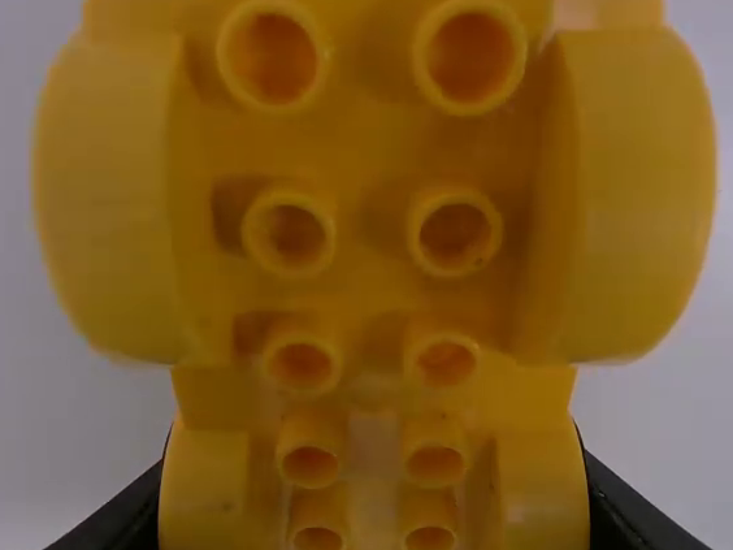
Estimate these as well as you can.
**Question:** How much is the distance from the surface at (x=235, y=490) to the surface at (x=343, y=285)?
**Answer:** 1.3 inches.

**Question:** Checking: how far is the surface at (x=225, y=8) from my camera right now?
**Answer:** 2.0 inches.

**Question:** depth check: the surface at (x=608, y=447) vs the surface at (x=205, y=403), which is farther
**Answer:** The surface at (x=608, y=447).

